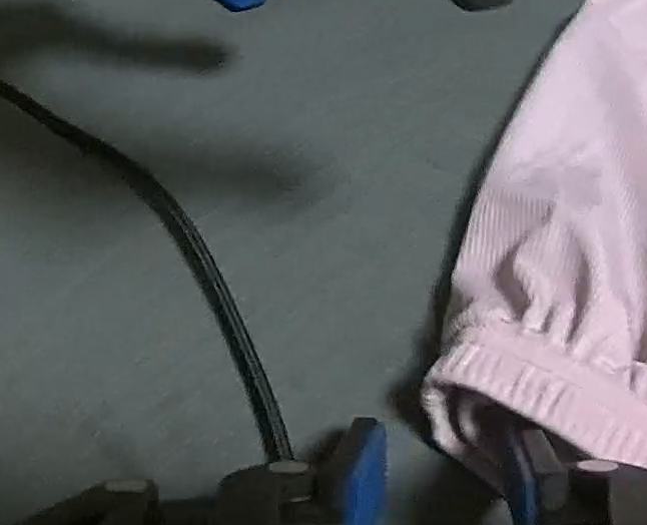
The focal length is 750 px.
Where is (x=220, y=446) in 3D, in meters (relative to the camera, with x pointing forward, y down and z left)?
(0.151, 0.038, 0.022)

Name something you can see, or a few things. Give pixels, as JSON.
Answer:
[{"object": "black cable", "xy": [187, 230]}]

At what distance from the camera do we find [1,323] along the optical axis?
0.162 m

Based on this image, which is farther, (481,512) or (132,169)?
(132,169)

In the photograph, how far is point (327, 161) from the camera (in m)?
0.204

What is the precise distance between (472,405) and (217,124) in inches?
4.25

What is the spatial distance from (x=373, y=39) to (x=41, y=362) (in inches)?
5.88

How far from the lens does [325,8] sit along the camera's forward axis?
0.249 meters

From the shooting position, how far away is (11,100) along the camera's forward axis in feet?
0.674

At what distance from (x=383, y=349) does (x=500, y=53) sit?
0.128 metres

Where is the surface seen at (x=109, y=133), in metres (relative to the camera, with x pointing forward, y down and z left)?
(0.201, -0.035, 0.060)

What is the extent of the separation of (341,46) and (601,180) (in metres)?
0.095

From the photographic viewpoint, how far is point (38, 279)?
171 millimetres

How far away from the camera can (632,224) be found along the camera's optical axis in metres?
0.187

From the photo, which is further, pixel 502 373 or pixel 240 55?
pixel 240 55

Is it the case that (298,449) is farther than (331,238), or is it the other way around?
(331,238)

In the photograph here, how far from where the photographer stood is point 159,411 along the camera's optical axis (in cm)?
15.4

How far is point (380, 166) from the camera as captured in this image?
205 millimetres
